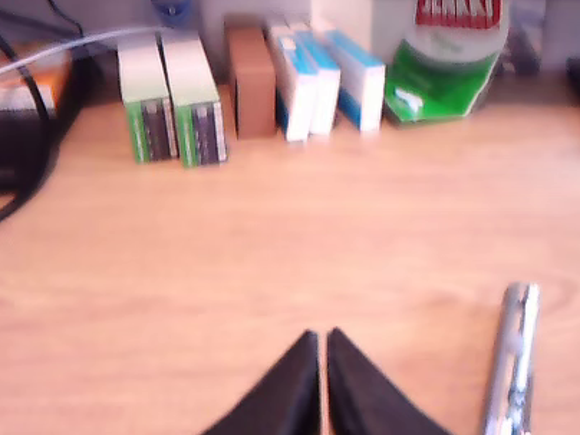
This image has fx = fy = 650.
(1) How far does the spot at column 537, row 417 sit from the spot at column 389, row 330 (centimeters)? Number only.
Solution: 7.6
(2) Give me the depth of the spot at column 537, row 417. Give it in centimeters. Number only.
Solution: 27.0
(3) What's the distance to the spot at column 241, row 317 from the camera position (centimeters)? Number only.
Solution: 32.6
(4) Which one is closer to the lens, the spot at column 389, row 330 or the spot at column 363, row 389, in this image?
Solution: spot at column 363, row 389
(5) How far are the spot at column 2, row 398 and the spot at column 139, row 264 from each other (centimeters)? Number only.
Solution: 10.2
